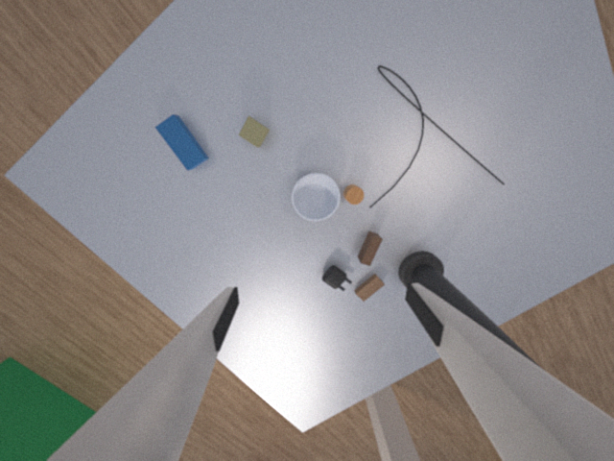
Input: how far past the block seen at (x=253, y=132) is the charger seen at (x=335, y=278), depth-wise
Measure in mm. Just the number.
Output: 104
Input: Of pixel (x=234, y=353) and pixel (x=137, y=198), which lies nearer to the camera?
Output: pixel (x=137, y=198)
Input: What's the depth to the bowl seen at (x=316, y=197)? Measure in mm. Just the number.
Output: 456
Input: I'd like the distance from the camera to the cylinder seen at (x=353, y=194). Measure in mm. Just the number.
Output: 431
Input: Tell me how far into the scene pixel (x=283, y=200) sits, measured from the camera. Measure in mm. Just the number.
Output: 460
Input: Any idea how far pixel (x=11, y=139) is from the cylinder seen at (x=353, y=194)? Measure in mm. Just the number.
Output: 1707
